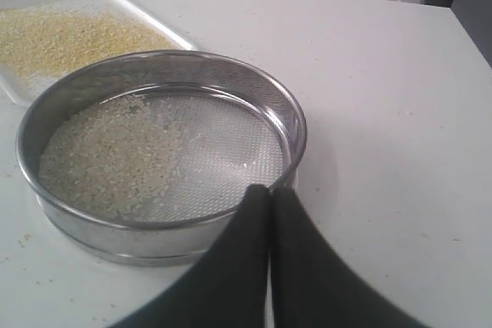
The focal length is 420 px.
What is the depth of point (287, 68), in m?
0.495
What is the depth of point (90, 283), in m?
0.264
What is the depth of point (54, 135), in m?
0.354
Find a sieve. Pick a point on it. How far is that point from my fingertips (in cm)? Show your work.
Where the fingertips would meet: at (269, 219), depth ≈ 12.0 cm
Sieve: at (240, 123), depth ≈ 40.4 cm
Forward = object depth - fingertip depth = 40.4 - 12.0 = 28.4 cm
Right of the fingertips ≈ -2.9 cm
Down from the fingertips ≈ -1.7 cm
Distance = √(forward² + right² + down²) = √(28.4² + (-2.9)² + (-1.7)²) = 28.6 cm
